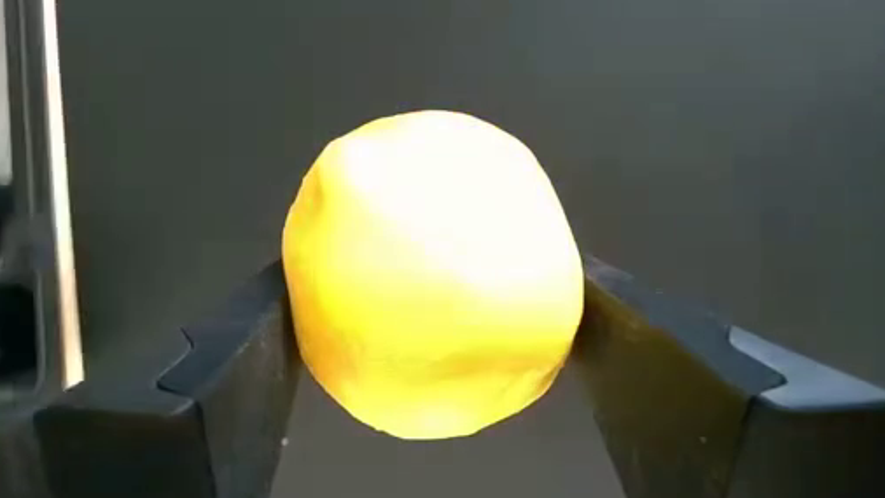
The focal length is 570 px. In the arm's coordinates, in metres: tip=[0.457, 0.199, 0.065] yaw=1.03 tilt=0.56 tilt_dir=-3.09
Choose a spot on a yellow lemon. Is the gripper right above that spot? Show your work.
Yellow lemon: pixel (432, 271)
Spot straight below the gripper: (450, 289)
Error right in the image ≈ 0.005 m, ignoring height (the point only appears left of the landing spot because of the viewpoint)
Error up in the image ≈ 0.004 m
Image right, in the arm's axes = (cos(yaw), sin(yaw)) = (cos(1.03), sin(1.03)) = (0.515, 0.857)
Image up, in the arm's axes = (-sin(yaw), cos(yaw)) = (-0.857, 0.515)
Move = error right × image right + error up × image up = 0.005 × (0.515, 0.857) + 0.004 × (-0.857, 0.515) = (-0.001, 0.006) m
Target = tip + move = (0.457, 0.199) + (-0.001, 0.006) = (0.456, 0.205) m
Distance to move = √((-0.001)² + 0.006²) = 0.006 m
Lined up (within 0.02 m)? 0.006 < 0.02, so yes
